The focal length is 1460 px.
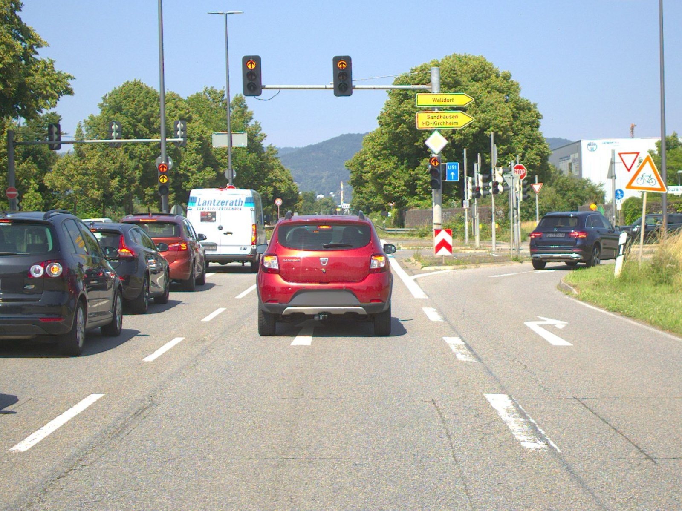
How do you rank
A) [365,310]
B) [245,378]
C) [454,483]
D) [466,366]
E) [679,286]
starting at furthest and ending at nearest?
1. [679,286]
2. [365,310]
3. [466,366]
4. [245,378]
5. [454,483]

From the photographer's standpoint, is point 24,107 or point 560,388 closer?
point 560,388

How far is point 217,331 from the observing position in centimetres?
1933

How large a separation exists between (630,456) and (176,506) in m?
3.12

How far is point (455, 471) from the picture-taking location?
8904mm

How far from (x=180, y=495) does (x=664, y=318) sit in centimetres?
1418

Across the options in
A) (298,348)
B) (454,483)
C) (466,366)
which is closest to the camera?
(454,483)

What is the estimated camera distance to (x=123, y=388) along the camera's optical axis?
13.0 meters

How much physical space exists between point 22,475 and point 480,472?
274 centimetres

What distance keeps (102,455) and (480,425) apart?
9.35 ft

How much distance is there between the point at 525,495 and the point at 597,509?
0.45 metres

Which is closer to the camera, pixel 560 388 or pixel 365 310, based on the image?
pixel 560 388

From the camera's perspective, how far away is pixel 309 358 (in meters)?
15.7

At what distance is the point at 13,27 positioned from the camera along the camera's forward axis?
6808cm

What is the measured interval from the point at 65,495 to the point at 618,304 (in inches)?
687

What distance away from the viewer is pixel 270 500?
785 centimetres

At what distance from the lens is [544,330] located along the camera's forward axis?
64.1 feet

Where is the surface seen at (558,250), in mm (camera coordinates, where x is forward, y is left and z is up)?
(40545, -6039, 140)

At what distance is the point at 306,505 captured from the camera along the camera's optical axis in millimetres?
7763

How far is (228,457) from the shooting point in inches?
366

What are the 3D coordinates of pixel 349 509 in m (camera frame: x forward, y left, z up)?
(7.64, -0.04, -1.32)

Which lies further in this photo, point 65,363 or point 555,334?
point 555,334

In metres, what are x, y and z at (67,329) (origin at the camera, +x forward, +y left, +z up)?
(15.48, 2.90, -0.78)
